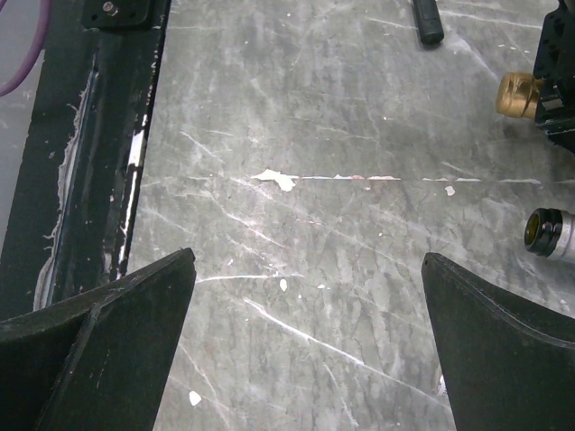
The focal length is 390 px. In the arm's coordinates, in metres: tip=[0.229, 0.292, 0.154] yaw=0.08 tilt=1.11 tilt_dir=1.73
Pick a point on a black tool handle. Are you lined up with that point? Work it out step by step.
Black tool handle: at (427, 17)
Going straight down, the gripper lands at: (346, 282)
Error right in the image ~ 0.069 m
Error up in the image ~ 0.205 m
Image right, in the arm's axes = (cos(yaw), sin(yaw)) = (cos(0.08), sin(0.08)) = (0.997, 0.080)
Image up, in the arm's axes = (-sin(yaw), cos(yaw)) = (-0.080, 0.997)
Move = error right * image right + error up * image up = 0.069 * (0.997, 0.080) + 0.205 * (-0.080, 0.997) = (0.052, 0.210) m
New position = tip + move = (0.229, 0.292) + (0.052, 0.210) = (0.281, 0.502) m
Distance to move = sqrt(0.052**2 + 0.210**2) = 0.216 m
Lined up (within 0.02 m)? 0.216 >= 0.02, so no
